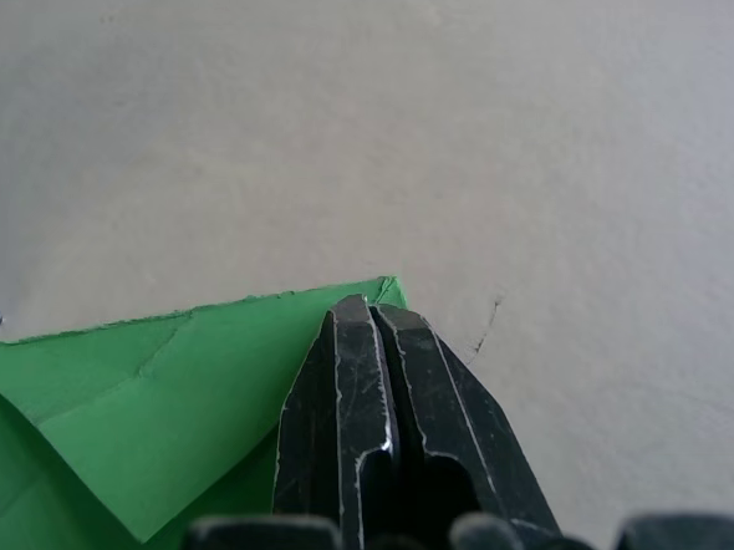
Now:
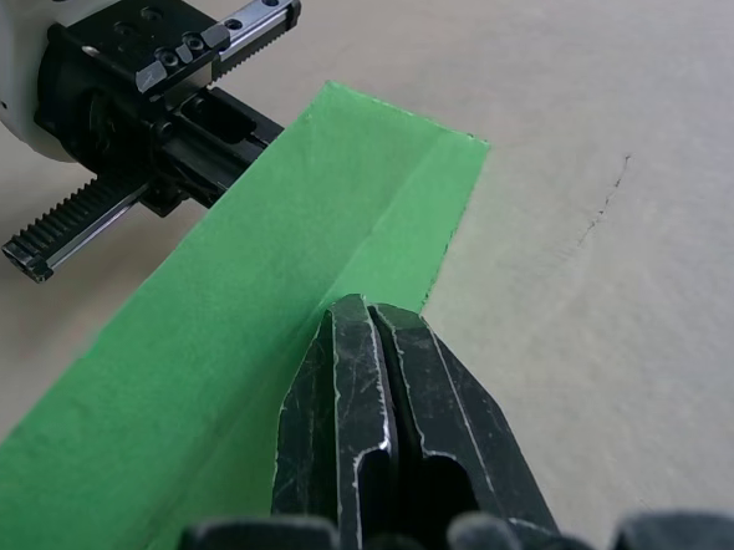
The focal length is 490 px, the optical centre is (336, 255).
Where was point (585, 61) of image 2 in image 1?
[473, 117]
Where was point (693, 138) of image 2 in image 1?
[575, 291]
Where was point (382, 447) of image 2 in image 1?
on the gripper
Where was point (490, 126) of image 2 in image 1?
[337, 197]
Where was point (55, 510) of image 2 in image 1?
out of view
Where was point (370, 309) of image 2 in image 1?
on the gripper
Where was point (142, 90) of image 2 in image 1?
out of view
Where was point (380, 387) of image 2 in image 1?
on the gripper
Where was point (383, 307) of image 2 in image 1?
on the gripper
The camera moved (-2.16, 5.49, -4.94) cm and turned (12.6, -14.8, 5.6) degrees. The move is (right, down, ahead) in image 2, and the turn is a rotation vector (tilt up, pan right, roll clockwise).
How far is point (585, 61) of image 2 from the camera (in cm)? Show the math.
In image 1: (473, 117)
Lens distortion: small
With the camera's turn undone = (473, 117) rotated by (-12.6, 14.8, -5.6) degrees = (604, 200)
Parallax in y = 200 - 61 = 139 px
Pixels from centre = 200 - 255 = -55 px
Depth = (focal length * move down - pixels from centre * move ahead) / parallax = (490 * 5.49 - (-55) * (-4.94)) / 139 = (2690.1 - 271.7) / 139 = 2418.4 / 139 = 17.4 cm
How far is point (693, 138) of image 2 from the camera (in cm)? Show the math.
In image 1: (575, 291)
Lens distortion: small
With the camera's turn undone = (575, 291) rotated by (-12.6, 14.8, -5.6) degrees = (783, 385)
Parallax in y = 385 - 138 = 247 px
Pixels from centre = 385 - 255 = 130 px
Depth = (focal length * move down - pixels from centre * move ahead) / parallax = (490 * 5.49 - 130 * (-4.94)) / 247 = (2690.1 - (-642.2)) / 247 = 3332.3 / 247 = 13.5 cm
